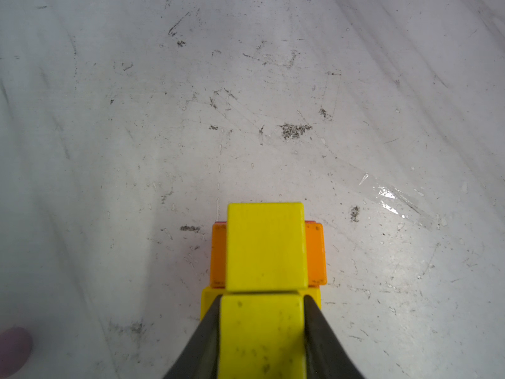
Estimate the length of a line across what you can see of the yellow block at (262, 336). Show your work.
Actual size ≈ 2.9 cm
Opposite edges: (219, 336), (304, 336)
Size in pixels = 304 − 219 = 85 px
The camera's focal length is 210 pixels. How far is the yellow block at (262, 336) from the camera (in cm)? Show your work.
Depth = focal length × actual size ÷ size in pixels = 210 × 2.9 ÷ 85 = 7.2 cm
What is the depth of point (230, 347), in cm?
7.1
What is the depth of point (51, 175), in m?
0.18
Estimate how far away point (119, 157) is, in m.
0.18
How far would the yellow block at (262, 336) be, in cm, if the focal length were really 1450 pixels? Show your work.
Depth = focal length × actual size ÷ size in pixels = 1450 × 2.9 ÷ 85 = 49.5 cm
